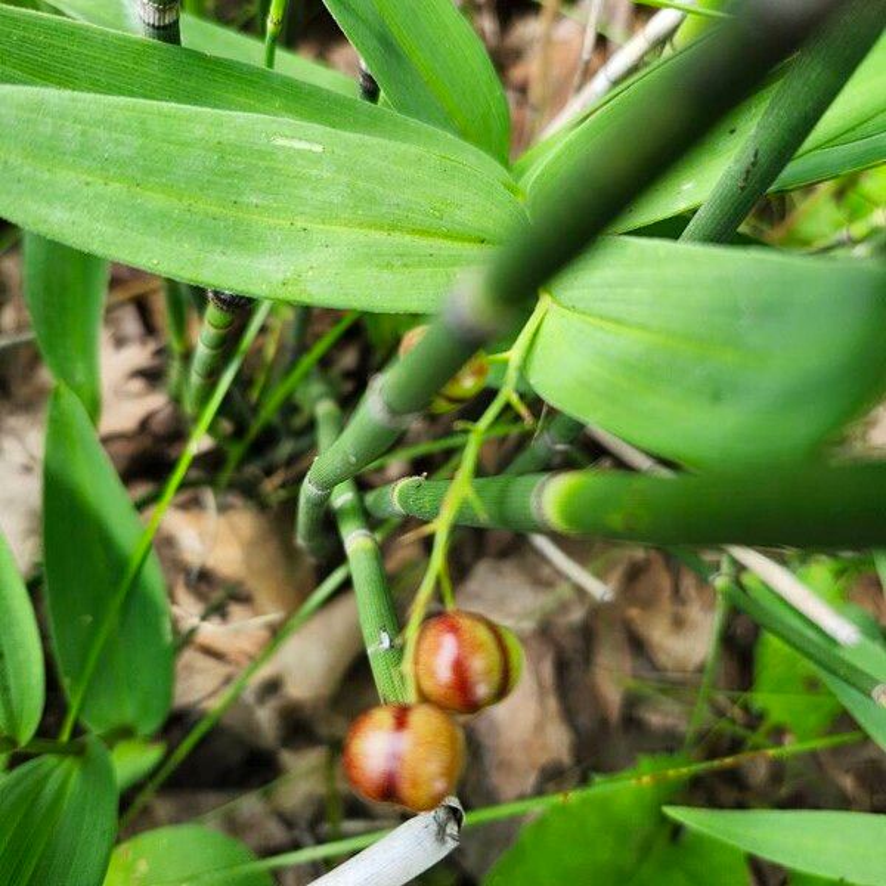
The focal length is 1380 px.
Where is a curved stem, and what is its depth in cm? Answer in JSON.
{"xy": [465, 488], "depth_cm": 10.1}
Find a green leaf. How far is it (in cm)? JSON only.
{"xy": [96, 581], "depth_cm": 15.3}
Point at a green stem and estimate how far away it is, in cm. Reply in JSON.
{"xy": [533, 804], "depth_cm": 15.0}
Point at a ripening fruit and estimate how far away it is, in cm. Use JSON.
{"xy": [405, 755], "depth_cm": 10.6}
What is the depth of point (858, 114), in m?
0.122
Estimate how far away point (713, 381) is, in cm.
9.5
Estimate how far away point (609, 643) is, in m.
0.187
